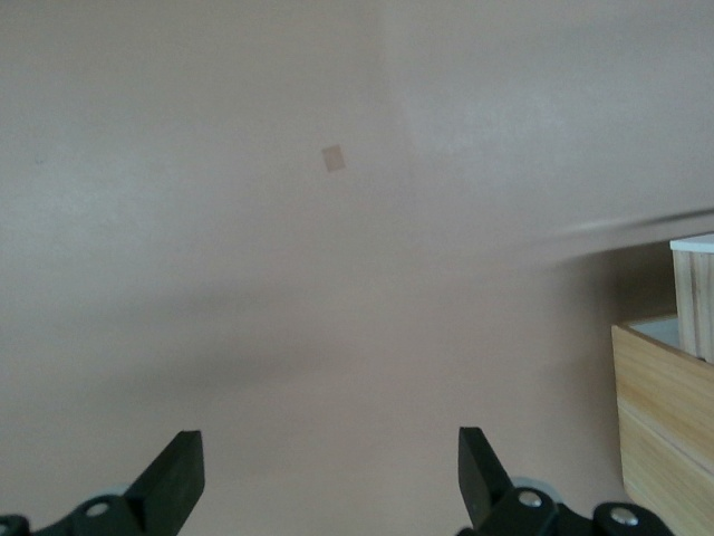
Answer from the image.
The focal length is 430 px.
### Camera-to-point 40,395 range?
Approximately 59.8 cm.

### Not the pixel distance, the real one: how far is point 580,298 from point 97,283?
Best guess: 64.6 cm.

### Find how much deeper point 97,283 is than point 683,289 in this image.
11.6 cm.

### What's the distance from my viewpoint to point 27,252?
Roughly 56.5 cm from the viewpoint.

